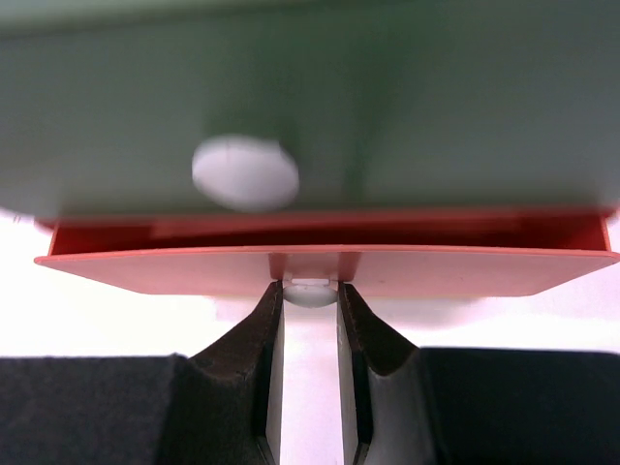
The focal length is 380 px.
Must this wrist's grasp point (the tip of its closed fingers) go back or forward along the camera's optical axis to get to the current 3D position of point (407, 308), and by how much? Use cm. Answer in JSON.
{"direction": "forward", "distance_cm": 9.3}

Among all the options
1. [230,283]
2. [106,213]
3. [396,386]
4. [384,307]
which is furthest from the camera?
[384,307]

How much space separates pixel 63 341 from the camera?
27.2 cm

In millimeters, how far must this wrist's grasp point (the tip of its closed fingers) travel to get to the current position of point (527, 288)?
90

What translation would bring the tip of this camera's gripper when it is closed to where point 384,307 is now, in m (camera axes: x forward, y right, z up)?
(0.094, 0.046, -0.023)

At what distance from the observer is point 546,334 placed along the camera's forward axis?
226 millimetres

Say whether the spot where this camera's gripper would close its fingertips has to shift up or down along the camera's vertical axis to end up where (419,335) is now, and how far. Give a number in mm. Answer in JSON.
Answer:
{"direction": "down", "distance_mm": 39}

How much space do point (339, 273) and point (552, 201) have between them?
71mm

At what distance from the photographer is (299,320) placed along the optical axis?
250 mm

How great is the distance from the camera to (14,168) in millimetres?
100

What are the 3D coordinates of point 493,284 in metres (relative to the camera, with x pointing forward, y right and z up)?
(0.150, 0.071, -0.019)

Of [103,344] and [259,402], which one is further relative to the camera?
[103,344]

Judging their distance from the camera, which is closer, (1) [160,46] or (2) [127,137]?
(1) [160,46]

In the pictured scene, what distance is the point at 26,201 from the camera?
0.390 feet

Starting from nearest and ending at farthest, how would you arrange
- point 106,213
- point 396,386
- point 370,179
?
point 396,386 → point 370,179 → point 106,213

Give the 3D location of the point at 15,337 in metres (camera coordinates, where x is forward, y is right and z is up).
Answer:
(0.278, -0.221, -0.076)

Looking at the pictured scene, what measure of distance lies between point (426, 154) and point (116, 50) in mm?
65

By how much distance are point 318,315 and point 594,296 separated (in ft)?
0.556

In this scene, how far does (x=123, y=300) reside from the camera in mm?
275

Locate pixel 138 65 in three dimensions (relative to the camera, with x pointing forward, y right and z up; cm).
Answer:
(6.6, -3.1, 3.0)

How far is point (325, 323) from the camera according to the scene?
247 mm

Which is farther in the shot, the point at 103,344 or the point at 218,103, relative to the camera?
the point at 103,344

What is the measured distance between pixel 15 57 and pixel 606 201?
14.5cm

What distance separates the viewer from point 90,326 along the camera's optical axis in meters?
0.272

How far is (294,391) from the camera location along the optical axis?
0.776 feet

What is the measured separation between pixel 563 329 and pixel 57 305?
1.134ft

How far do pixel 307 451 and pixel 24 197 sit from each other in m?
0.197
